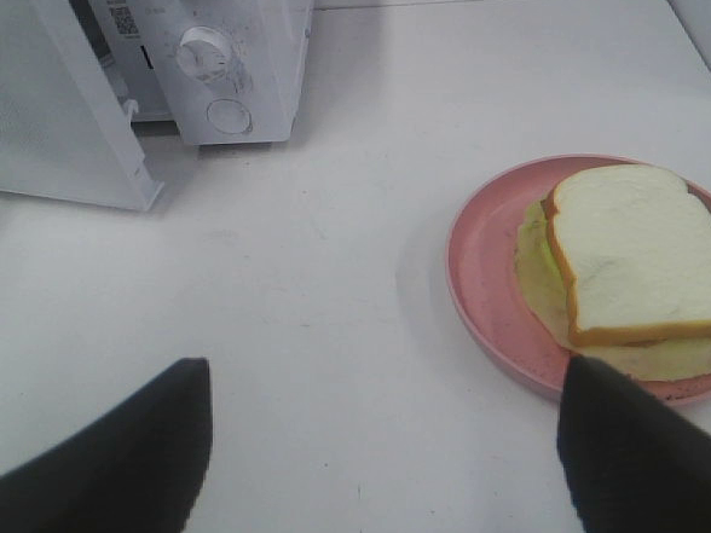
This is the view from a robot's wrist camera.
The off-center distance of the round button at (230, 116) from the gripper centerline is 12.0 cm left.
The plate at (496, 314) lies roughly 29.9 cm from the fingertips.
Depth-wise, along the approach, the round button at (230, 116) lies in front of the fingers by 40.5 cm.
